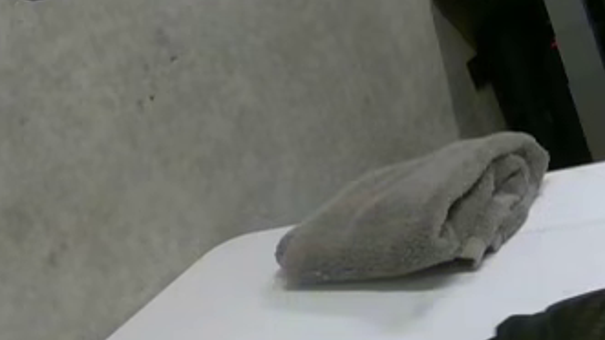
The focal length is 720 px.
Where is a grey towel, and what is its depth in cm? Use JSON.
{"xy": [417, 209], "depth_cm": 56.9}
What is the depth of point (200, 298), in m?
0.775
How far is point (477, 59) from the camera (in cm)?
189.3
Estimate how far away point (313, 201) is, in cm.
115.4
